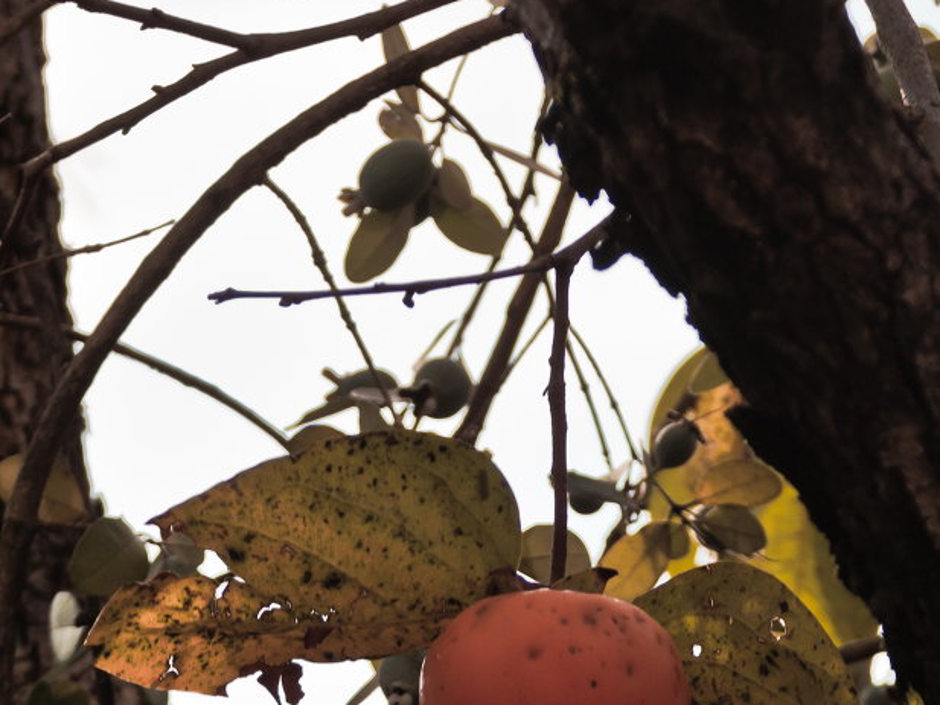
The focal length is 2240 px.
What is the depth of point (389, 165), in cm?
76.4
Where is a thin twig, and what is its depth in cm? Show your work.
Position in the image: (422, 287)
Endpoints: (209, 299), (602, 235)
Apparent size = sqrt((602 - 209)**2 + (299 - 235)**2) = 398 px
True size ~ 9.9 cm
Depth = focal length * true size / apparent size = 2240 * 9.9 / 398 = 55.7 cm
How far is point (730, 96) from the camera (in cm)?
47.4
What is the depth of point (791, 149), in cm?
47.8
